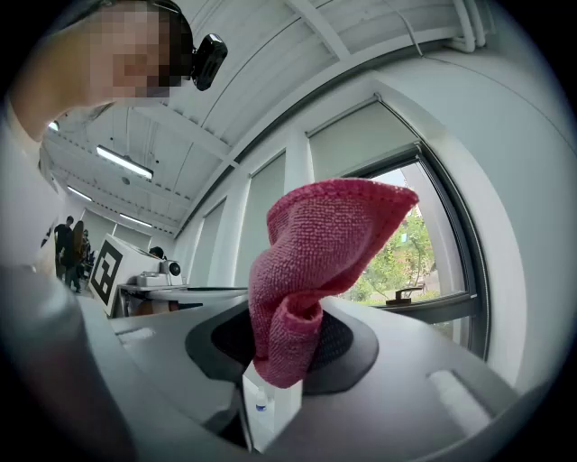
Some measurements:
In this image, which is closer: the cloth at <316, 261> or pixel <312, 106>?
cloth at <316, 261>

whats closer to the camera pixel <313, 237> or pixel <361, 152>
pixel <313, 237>

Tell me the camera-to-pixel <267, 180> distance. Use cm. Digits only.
144.7

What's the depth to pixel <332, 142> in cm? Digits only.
98.3

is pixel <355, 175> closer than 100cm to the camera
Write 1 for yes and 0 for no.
1

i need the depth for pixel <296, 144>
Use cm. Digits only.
97.1

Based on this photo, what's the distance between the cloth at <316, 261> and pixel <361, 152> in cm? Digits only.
101.4

